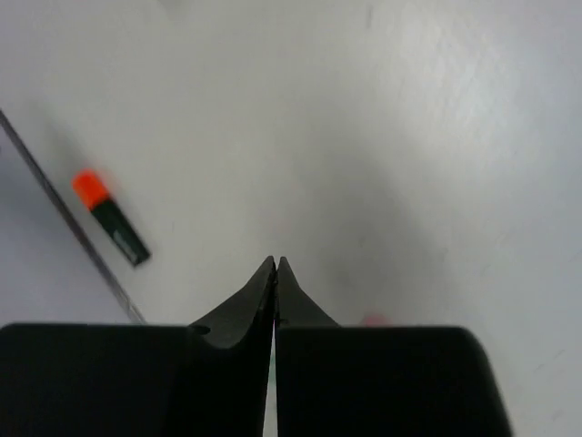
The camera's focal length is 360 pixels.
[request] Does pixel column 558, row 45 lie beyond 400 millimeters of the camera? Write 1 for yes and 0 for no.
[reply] 0
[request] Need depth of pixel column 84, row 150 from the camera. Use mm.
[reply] 352 millimeters
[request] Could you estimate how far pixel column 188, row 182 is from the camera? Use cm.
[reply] 32.3 centimeters
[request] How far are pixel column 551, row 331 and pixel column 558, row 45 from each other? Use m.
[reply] 0.195 meters
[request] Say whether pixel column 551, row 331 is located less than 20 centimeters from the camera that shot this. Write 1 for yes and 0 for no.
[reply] 0
